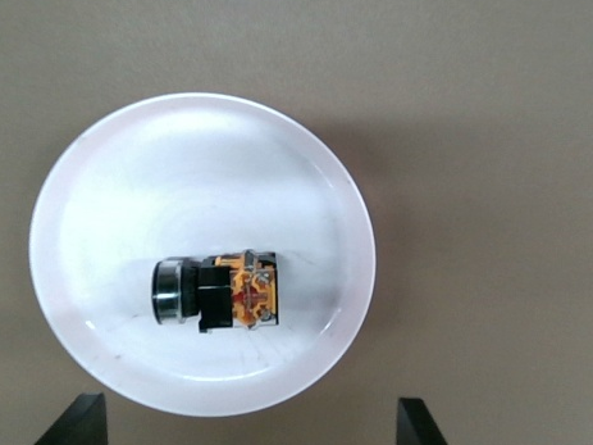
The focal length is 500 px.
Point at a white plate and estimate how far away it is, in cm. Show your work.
Position in the image: (192, 175)
Edges: (30, 255), (374, 255)
Span in the image = 374 − 30 = 344 px
True span ≈ 18.4 cm
Distance = focal length × true span ÷ span in the image = 500 × 18.4 ÷ 344 = 26.7 cm
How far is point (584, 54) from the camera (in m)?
0.26
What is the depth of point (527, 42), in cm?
25.4
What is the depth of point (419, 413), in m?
0.13
